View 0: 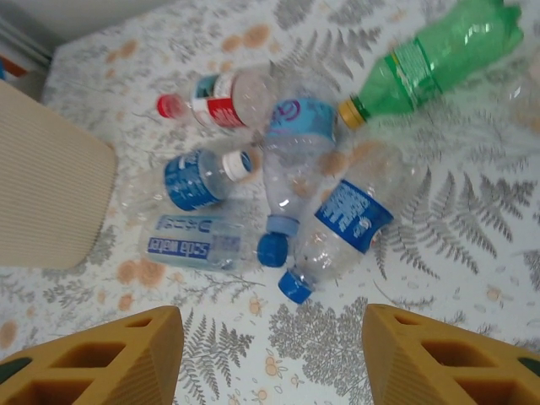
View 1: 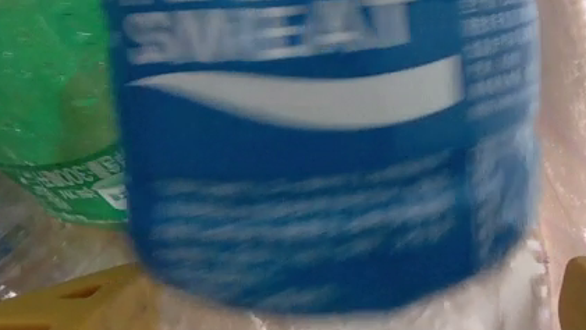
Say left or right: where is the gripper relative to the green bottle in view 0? Left.
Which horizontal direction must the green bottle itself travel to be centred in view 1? Right.
